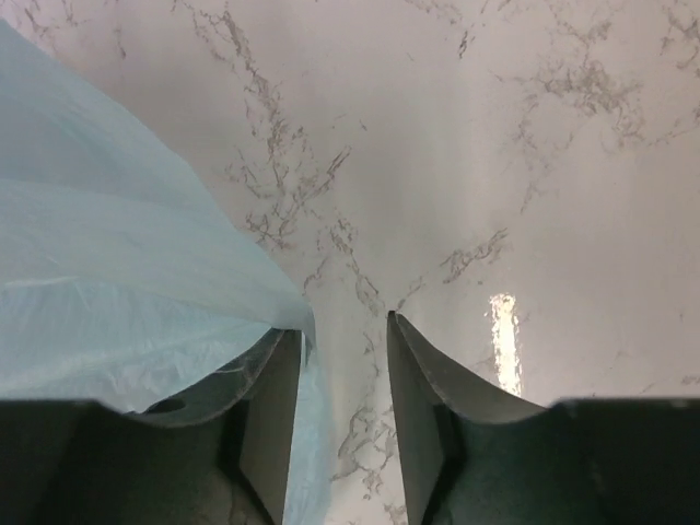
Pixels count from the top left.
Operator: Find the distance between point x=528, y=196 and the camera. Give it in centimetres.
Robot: 21.0 cm
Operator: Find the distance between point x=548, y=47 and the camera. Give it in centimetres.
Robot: 20.6 cm
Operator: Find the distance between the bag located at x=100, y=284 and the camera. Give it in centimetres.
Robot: 23.7 cm
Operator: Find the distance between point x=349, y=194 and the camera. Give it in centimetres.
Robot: 23.2 cm
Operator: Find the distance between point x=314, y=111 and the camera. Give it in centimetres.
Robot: 23.5 cm
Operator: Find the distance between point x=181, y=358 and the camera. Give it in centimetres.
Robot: 24.4 cm
